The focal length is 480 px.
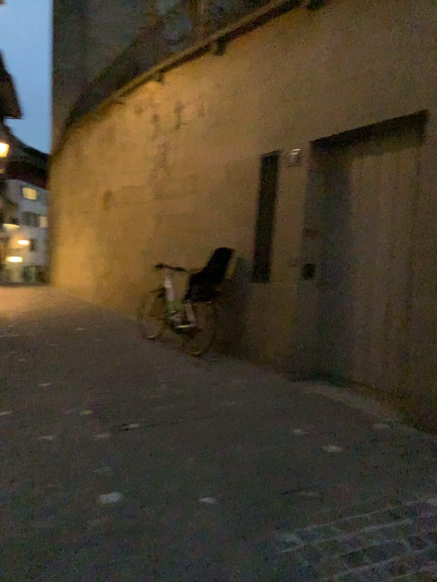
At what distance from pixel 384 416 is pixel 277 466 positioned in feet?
4.32

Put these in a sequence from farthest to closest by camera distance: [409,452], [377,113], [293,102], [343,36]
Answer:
[293,102], [343,36], [377,113], [409,452]

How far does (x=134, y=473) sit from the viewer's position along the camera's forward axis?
286 centimetres

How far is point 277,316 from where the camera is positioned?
489 cm

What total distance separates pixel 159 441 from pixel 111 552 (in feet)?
3.98

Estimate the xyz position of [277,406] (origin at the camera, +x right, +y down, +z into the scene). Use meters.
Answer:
(0.50, 1.02, 4.04)

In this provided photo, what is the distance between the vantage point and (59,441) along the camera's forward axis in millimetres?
3299

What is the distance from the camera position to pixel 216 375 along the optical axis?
16.3ft

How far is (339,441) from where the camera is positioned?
132 inches

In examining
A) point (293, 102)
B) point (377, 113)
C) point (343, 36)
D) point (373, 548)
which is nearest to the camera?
point (373, 548)

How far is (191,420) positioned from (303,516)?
1.46 meters

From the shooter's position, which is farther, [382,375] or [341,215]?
[341,215]

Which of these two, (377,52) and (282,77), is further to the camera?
(282,77)

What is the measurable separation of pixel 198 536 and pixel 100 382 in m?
2.62

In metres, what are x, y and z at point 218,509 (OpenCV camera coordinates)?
(0.00, 1.14, 2.46)

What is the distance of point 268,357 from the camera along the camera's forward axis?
4.98 m

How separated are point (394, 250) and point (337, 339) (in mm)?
1036

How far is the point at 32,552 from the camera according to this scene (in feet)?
6.97

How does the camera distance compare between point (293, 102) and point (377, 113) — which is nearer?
point (377, 113)

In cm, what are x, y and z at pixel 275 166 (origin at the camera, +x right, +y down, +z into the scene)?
(59, -121, 493)

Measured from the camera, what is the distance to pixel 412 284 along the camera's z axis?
390 cm

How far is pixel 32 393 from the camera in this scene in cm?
430

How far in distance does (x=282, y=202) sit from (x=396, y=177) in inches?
47.0
